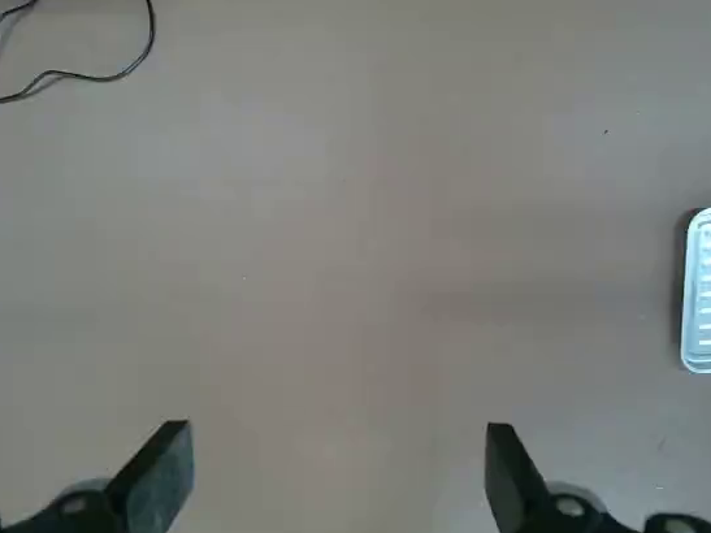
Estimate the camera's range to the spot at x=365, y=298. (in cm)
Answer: Approximately 60.9cm
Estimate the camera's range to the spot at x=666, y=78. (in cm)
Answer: Approximately 54.6cm
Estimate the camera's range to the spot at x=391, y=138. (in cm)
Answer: Approximately 57.5cm
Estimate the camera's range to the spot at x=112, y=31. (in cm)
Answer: Approximately 57.4cm
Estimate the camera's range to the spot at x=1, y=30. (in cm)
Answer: Approximately 58.1cm
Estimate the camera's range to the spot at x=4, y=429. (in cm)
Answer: Approximately 66.7cm
